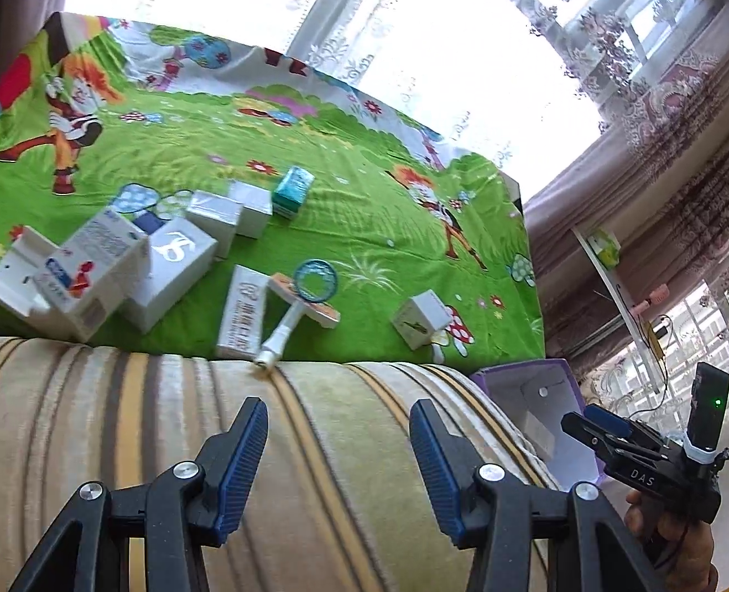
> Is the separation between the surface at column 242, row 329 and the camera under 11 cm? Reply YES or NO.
NO.
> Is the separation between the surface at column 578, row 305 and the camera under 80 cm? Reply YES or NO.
NO.
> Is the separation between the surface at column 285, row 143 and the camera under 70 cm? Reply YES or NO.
YES.
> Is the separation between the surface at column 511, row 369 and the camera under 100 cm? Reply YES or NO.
YES.
